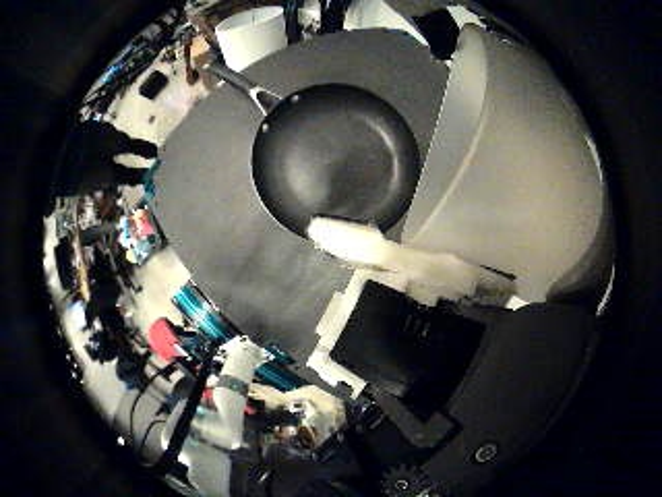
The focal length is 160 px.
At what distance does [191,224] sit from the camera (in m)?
0.25

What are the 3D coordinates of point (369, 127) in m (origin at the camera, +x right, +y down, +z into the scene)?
(0.075, -0.217, 0.242)

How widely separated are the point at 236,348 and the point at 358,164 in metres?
0.60

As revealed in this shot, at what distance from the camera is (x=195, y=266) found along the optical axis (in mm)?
269

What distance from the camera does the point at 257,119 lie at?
0.23 meters

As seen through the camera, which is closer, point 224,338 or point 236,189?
point 236,189

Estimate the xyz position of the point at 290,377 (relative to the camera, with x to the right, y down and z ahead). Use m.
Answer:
(-0.168, 0.589, 0.552)

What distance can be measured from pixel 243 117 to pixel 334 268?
1.137 ft

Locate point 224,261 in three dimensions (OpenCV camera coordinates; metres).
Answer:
(-0.207, 0.034, 0.277)

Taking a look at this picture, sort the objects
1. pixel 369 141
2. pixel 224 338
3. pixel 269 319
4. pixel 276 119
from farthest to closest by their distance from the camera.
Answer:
pixel 224 338 > pixel 269 319 > pixel 369 141 > pixel 276 119

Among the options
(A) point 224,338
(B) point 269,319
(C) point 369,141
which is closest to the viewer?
(C) point 369,141

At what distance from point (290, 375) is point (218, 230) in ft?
2.18

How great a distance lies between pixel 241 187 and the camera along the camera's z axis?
25.2 centimetres

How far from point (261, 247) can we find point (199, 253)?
143mm

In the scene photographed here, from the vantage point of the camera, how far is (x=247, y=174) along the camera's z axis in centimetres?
24.9

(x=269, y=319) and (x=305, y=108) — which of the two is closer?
(x=305, y=108)

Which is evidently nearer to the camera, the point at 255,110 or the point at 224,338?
the point at 255,110

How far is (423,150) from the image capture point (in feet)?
0.87

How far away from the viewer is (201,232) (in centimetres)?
26.0

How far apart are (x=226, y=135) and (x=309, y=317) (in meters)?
0.40

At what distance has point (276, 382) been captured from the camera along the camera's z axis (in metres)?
0.56

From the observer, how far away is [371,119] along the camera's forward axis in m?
0.23

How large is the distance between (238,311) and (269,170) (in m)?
0.29
